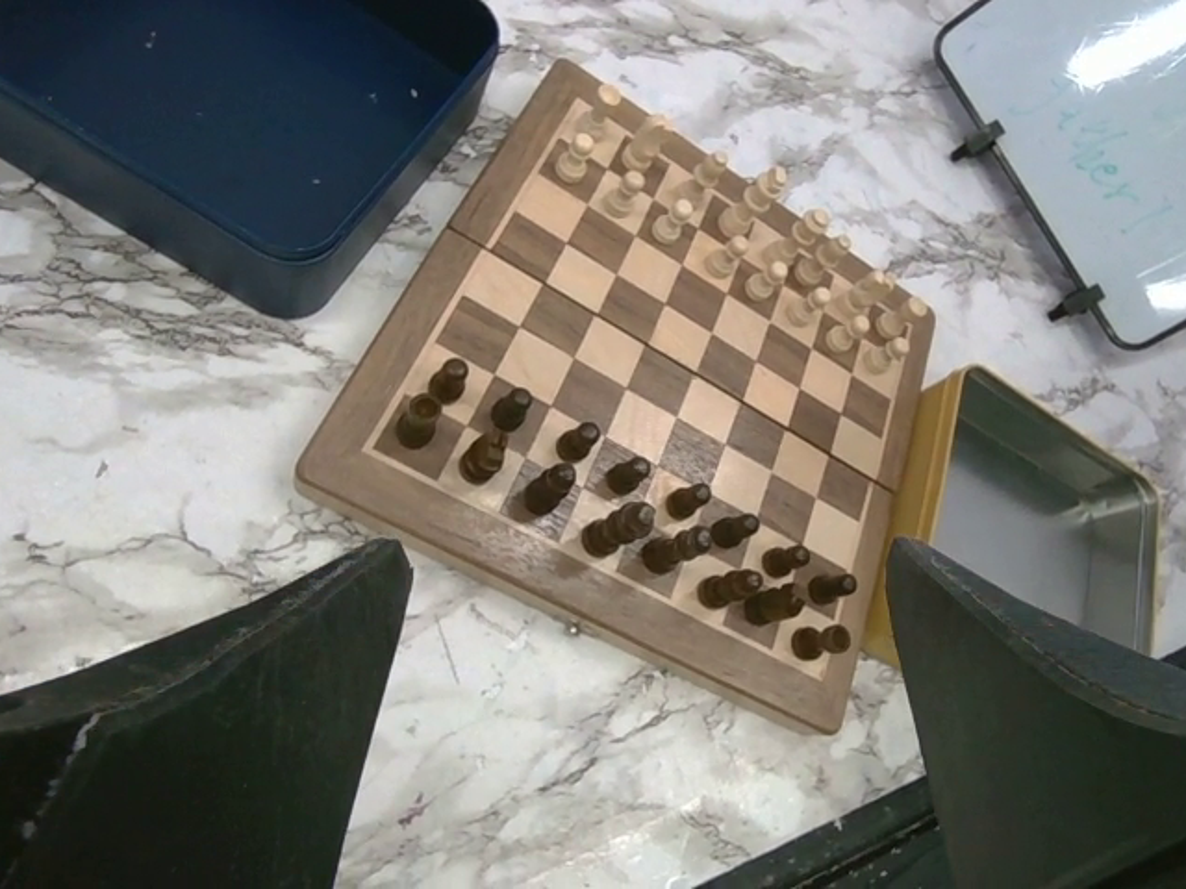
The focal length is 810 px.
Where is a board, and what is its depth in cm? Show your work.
Position in the image: (580, 310)
Edges: (420, 270), (892, 501)
Span in the image = sqrt((892 - 420)^2 + (501 - 270)^2) = 525 px
Physical span ≈ 28.6 cm
Depth = focal length * physical span / span in the image = 810 * 28.6 / 525 = 44.1 cm
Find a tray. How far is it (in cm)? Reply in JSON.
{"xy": [1027, 504], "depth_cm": 55.6}
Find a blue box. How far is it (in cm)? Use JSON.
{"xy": [241, 125], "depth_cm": 38.6}
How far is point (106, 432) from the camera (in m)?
0.325
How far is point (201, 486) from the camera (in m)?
0.335
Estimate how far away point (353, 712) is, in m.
0.123
